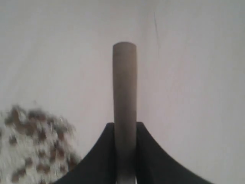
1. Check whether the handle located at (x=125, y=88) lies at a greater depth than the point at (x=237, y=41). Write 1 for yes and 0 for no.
0
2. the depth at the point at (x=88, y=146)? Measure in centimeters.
25.8
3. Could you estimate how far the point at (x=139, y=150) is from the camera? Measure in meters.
0.090
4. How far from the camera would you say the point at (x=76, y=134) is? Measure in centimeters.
25.3
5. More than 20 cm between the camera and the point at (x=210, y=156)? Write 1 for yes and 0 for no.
1
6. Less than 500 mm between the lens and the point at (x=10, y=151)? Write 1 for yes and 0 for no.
1
